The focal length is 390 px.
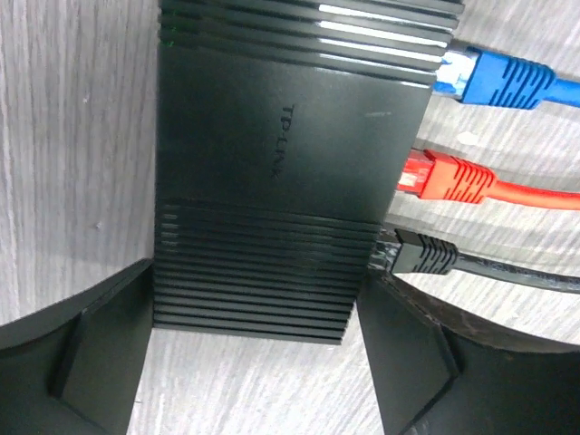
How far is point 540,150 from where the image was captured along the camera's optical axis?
0.447ft

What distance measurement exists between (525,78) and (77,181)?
0.451ft

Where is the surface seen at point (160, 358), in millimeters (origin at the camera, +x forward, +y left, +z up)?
(176, 59, -65)

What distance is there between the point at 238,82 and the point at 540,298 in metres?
0.16

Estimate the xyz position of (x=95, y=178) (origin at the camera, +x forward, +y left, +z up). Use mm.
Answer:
(127, 65, 13)

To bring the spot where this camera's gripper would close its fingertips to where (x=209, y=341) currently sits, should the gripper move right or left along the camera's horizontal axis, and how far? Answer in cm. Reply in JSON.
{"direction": "left", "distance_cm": 2.2}

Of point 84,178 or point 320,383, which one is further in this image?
point 320,383

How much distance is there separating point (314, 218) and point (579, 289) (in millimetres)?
117

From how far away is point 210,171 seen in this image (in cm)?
10.2

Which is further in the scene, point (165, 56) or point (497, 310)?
point (497, 310)

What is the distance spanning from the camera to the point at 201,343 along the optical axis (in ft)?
0.57

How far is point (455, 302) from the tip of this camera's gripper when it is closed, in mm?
88

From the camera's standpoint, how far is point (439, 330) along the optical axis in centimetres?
8.2

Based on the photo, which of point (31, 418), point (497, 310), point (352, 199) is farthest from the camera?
point (497, 310)

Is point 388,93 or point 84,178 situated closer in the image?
point 388,93

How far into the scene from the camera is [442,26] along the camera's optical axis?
8.9cm

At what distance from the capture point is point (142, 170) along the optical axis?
0.13 meters

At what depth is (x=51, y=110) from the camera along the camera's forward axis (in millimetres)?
114

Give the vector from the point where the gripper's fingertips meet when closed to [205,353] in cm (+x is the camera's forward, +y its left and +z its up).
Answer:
(2.8, 2.5, -4.4)

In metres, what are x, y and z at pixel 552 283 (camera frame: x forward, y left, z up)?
(0.155, -0.100, -0.025)

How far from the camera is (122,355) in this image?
10.7 cm

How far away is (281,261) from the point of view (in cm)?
11.8

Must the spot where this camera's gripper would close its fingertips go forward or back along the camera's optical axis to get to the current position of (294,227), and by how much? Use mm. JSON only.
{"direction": "back", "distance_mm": 36}

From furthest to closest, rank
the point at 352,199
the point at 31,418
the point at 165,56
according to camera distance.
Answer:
the point at 352,199 → the point at 165,56 → the point at 31,418

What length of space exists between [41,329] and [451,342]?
0.268ft

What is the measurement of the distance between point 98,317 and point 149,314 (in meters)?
0.04

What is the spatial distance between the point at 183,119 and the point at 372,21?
0.05m
